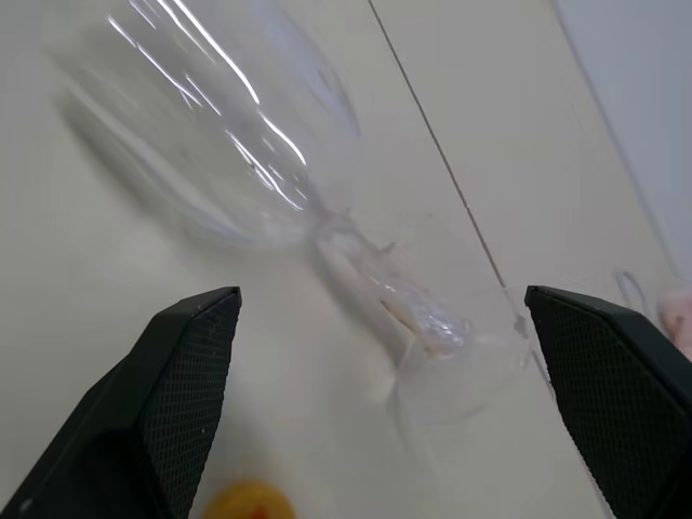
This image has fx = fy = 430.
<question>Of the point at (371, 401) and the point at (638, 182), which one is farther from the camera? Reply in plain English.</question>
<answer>The point at (638, 182) is further.</answer>
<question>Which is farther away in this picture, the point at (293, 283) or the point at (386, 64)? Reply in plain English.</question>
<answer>The point at (386, 64) is more distant.</answer>
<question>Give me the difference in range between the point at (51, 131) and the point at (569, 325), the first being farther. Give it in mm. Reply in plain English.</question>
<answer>It's 43 mm farther away.</answer>
